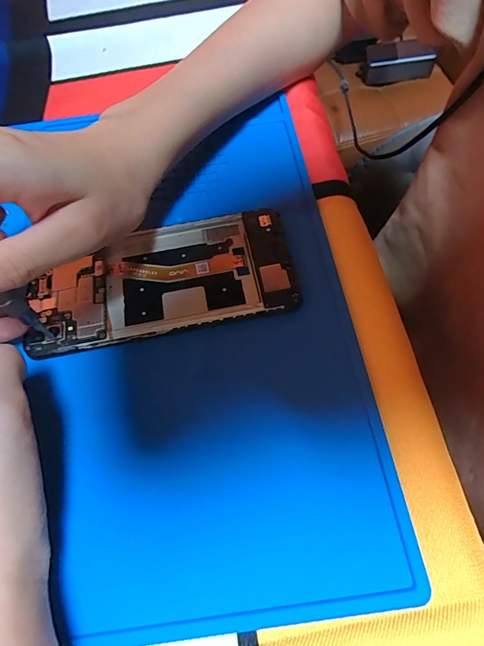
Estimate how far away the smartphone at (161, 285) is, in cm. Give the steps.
Opposite edges: (30, 306), (290, 255)
True size across the view: about 15.1 cm
Apparent size = sqrt((290 - 30)^2 + (306 - 255)^2) = 265 px
Focal length: about 370 px
Distance = focal length * true size / apparent size = 370 * 15.1 / 265 = 21.1 cm
